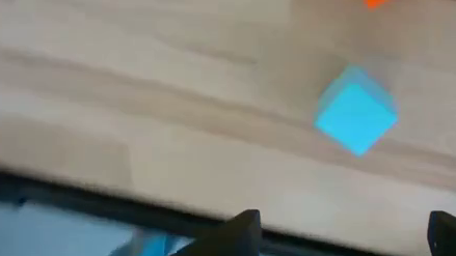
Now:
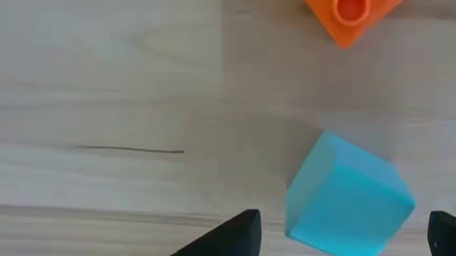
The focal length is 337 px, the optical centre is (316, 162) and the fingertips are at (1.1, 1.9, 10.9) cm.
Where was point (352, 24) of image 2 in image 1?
out of view
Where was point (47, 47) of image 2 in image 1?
out of view
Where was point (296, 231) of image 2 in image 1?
[318, 123]
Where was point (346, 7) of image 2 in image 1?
out of view
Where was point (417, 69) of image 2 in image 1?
[418, 32]
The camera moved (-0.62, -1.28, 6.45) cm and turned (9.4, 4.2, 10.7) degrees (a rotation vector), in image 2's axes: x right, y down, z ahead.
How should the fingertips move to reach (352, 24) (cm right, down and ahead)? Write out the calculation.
In image 1: out of view, so can't triangulate
Estimated depth ≈ 8.9 cm
Right of the camera = (x − centre x) × depth ÷ focal length = (352 − 316) × 8.9 ÷ 337 = 1.0 cm
Down from the camera = (y − centre y) × depth ÷ focal length = (24 − 162) × 8.9 ÷ 337 = -3.6 cm
Offset = (right, down, depth) − fingertips = (1.0, -3.6, 8.9) − (1.1, 1.9, 10.9) = (-0.1, -5.5, -2.0) cm
Between the fingers? no
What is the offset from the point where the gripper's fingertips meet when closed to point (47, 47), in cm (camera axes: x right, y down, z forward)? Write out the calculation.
In image 1: out of view, so can't triangulate
Estimated depth ≈ 10.8 cm
Right of the camera = (x − centre x) × depth ÷ focal length = (47 − 316) × 10.8 ÷ 337 = -8.6 cm
Down from the camera = (y − centre y) × depth ÷ focal length = (47 − 162) × 10.8 ÷ 337 = -3.7 cm
Offset = (right, down, depth) − fingertips = (-8.6, -3.7, 10.8) − (1.1, 1.9, 10.9) = (-9.7, -5.6, -0.1) cm
Between the fingers? no
